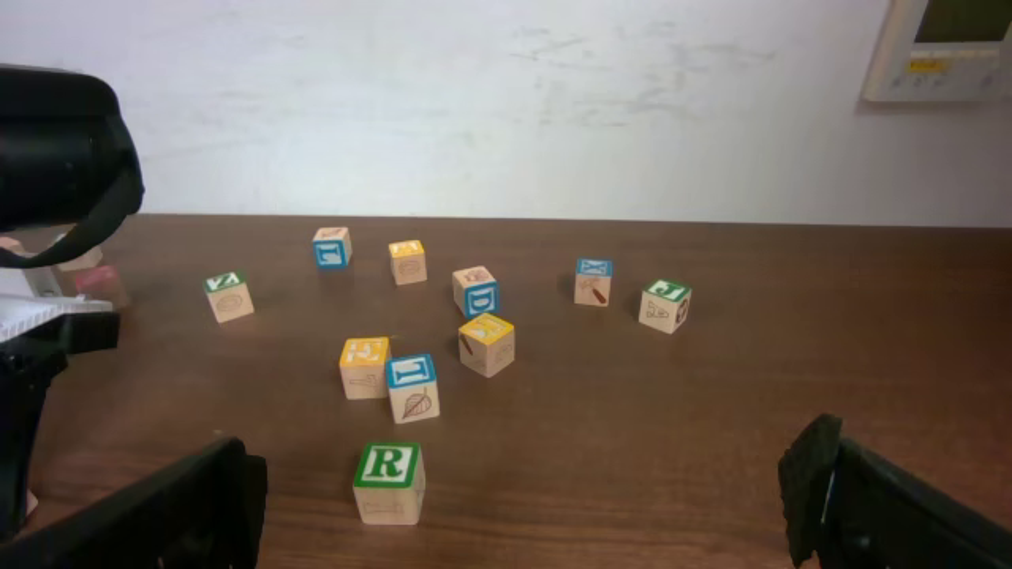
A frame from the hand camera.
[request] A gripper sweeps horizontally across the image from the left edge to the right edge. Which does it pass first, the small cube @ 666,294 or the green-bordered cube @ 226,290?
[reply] the green-bordered cube
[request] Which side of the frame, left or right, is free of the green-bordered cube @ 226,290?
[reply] right
